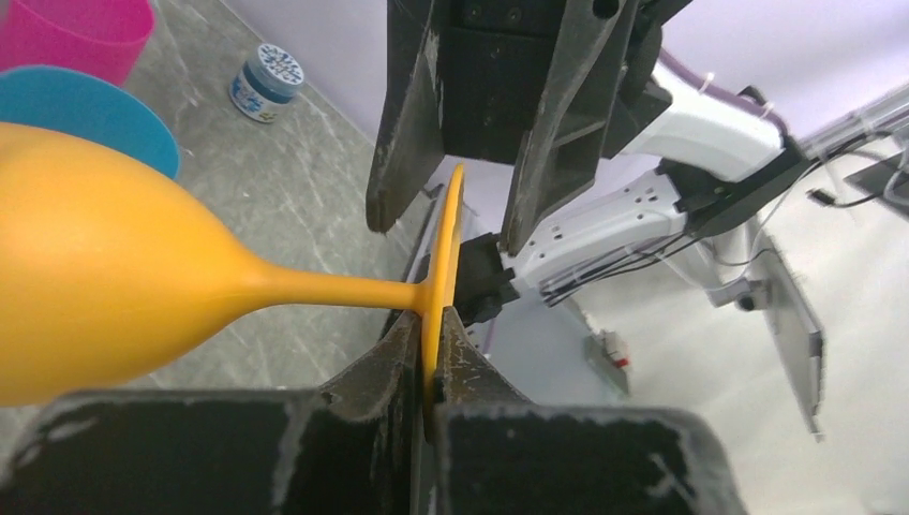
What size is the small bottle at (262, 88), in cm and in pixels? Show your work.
True span ≈ 8.8 cm
Endpoints: (245, 113), (289, 54)
Span in the image = √((289 - 245)² + (113 - 54)²) = 74 px
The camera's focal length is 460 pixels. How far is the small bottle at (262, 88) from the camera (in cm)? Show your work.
Distance = focal length × true span / span in the image = 460 × 8.8 / 74 = 54.7 cm
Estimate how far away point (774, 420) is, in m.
1.23
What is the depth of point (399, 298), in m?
0.13
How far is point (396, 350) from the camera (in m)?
0.10
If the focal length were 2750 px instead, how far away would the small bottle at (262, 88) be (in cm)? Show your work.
Distance = focal length × true span / span in the image = 2750 × 8.8 / 74 = 327.0 cm
